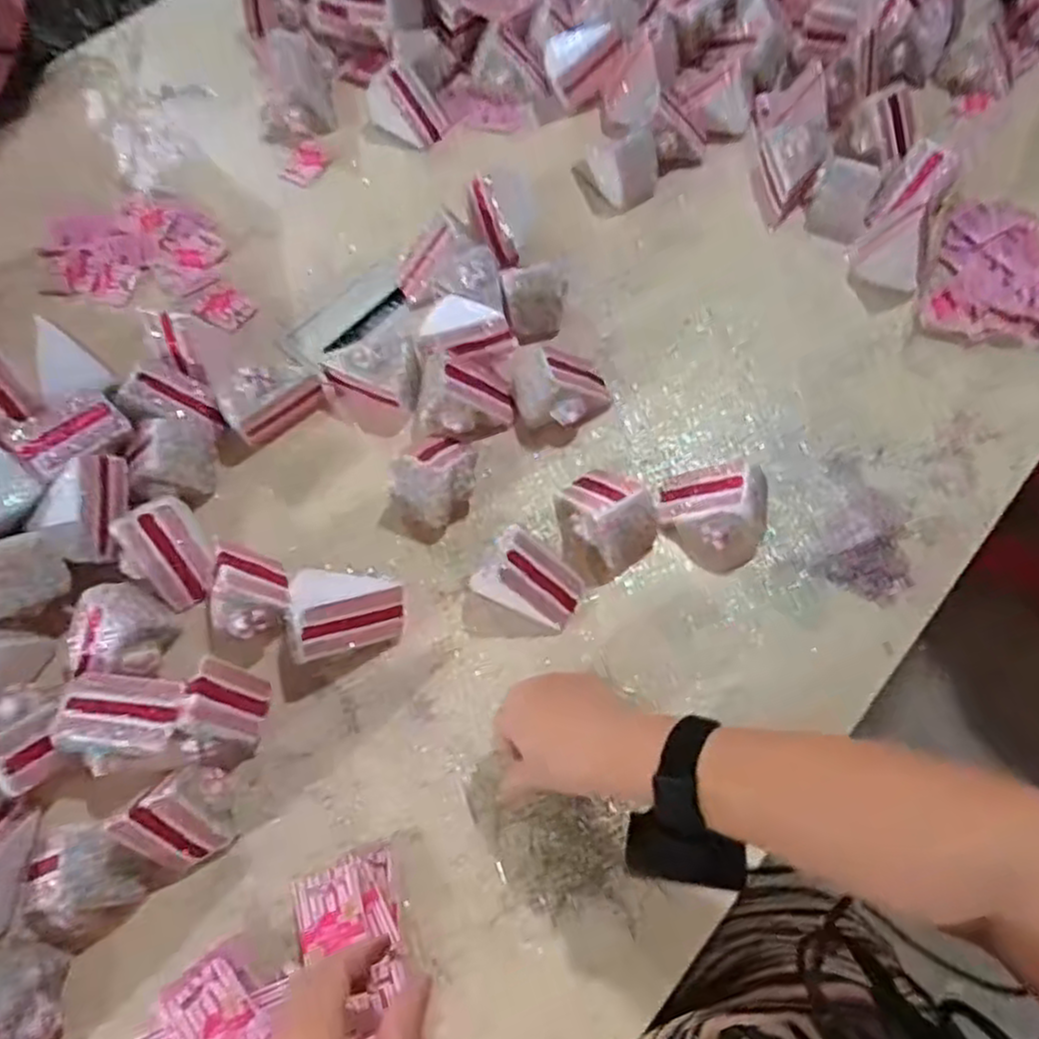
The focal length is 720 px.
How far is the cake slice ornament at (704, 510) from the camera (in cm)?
60.5
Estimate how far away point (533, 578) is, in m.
0.555
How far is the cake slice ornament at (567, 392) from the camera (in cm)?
65.9
